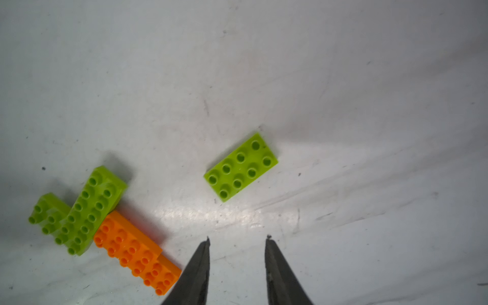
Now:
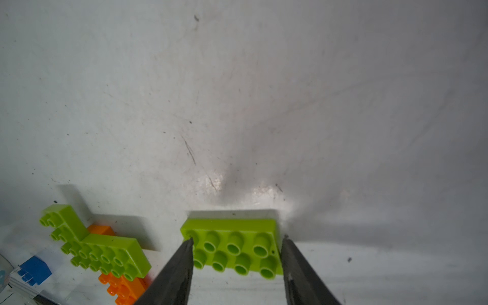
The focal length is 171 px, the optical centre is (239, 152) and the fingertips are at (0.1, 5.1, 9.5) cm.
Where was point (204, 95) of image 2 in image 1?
[222, 71]
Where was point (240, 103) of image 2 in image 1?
[243, 76]
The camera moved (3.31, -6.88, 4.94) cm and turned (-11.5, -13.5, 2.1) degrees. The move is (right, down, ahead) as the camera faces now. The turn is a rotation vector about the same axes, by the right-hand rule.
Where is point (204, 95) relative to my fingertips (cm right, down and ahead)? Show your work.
In image 1: (222, 71)
Lens distortion: small, but non-square pixels can throw off triangulation
Depth ≈ 8.4 cm
Right of the camera ≈ -1.7 cm
Down from the camera ≈ -2.6 cm
Offset = (right, down, depth) − fingertips = (-1.7, -2.6, 8.4) − (0.1, 5.1, 9.5) = (-1.8, -7.7, -1.1) cm
Between the fingers? no
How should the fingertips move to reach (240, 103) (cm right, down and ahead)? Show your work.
In image 1: (243, 76)
Lens distortion: small, but non-square pixels can throw off triangulation
Depth ≈ 8.0 cm
Right of the camera ≈ 0.0 cm
Down from the camera ≈ -2.1 cm
Offset = (right, down, depth) − fingertips = (0.0, -2.1, 8.0) − (0.1, 5.1, 9.5) = (-0.1, -7.2, -1.5) cm
Between the fingers? no
